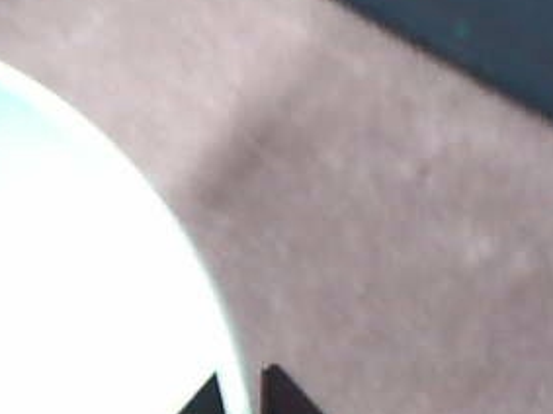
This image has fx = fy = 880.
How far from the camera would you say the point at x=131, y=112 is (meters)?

About 0.256 meters from the camera.

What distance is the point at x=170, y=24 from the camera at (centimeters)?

The point at x=170, y=24 sits about 26.0 centimeters away.

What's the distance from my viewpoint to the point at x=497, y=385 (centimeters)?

Looks like 22.4 centimeters.

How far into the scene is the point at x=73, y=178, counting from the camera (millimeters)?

It's 145 millimeters away.

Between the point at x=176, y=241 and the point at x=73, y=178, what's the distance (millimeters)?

approx 49 millimeters

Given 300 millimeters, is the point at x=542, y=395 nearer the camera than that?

yes

